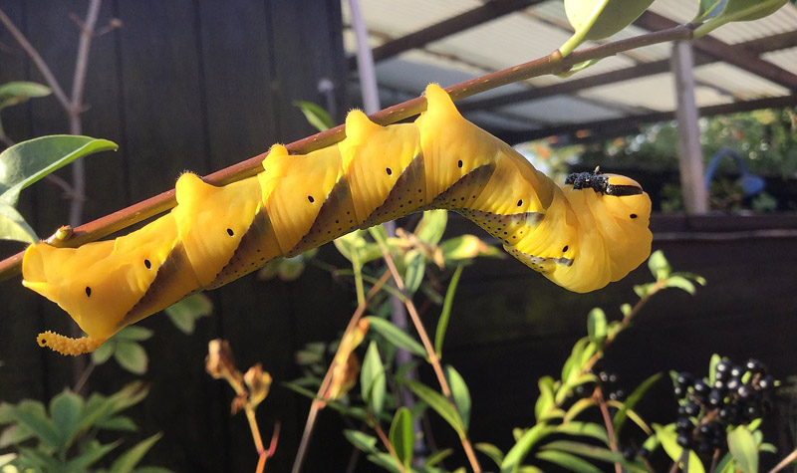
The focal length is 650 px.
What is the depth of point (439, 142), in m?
0.236
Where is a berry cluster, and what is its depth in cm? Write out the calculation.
Position in the image: (720, 402)
Edges: (676, 431), (766, 371)
Size in the image = √((766 − 676)² + (431 − 371)²) = 108 px
Physical size ≈ 5.0 cm
Depth = focal length × physical size / size in the image = 650 × 5.0 / 108 = 30.1 cm
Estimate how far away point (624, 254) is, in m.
0.255
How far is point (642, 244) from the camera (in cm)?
25.4
